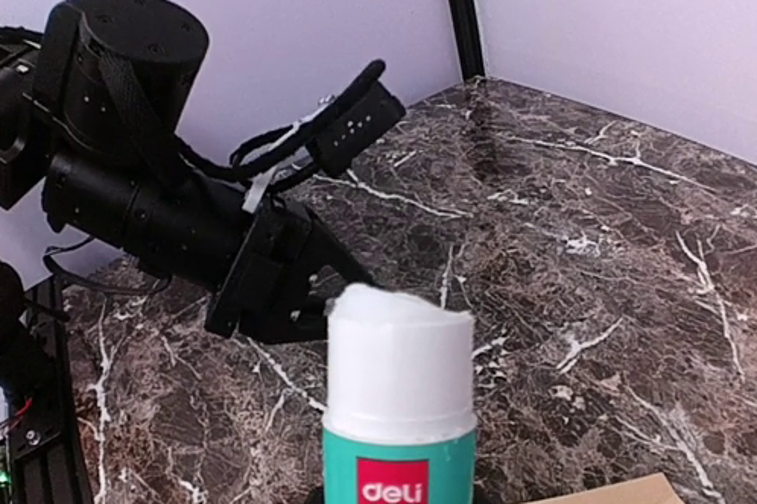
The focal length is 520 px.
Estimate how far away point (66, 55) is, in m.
0.18
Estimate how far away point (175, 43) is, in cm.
19.0
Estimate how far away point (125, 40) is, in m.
0.17
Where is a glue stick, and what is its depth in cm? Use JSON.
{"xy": [400, 421], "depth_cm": 6.7}
